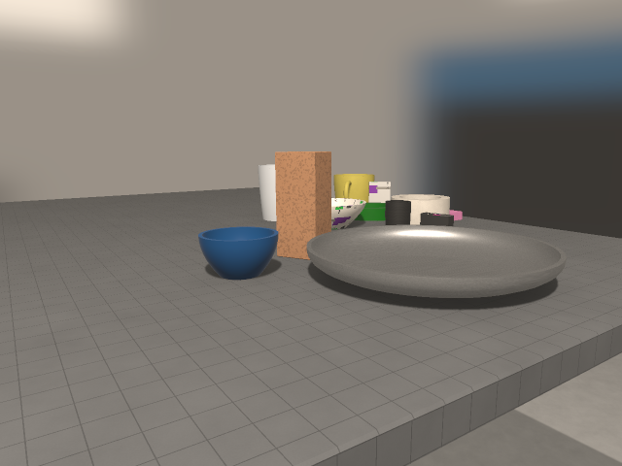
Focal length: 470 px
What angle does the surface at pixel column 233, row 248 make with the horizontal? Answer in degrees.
Approximately 82 degrees
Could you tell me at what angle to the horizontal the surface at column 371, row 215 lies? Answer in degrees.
Approximately 90 degrees
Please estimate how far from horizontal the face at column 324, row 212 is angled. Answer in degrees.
Approximately 90 degrees
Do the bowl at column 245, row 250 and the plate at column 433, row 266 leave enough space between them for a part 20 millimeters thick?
Yep
